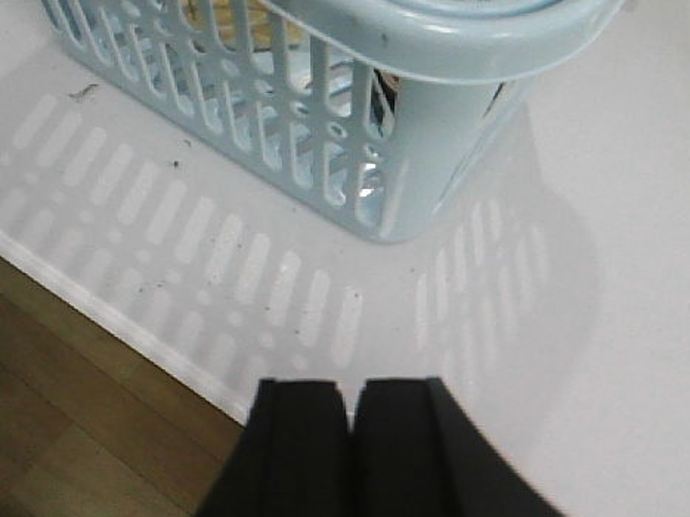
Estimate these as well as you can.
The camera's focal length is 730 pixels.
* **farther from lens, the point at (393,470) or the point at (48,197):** point at (48,197)
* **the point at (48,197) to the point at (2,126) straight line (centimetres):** 5.6
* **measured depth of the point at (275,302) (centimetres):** 36.8
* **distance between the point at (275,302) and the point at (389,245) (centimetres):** 6.9
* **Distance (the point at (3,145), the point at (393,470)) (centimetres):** 37.5
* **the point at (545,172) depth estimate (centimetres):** 42.2
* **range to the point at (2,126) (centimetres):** 40.5
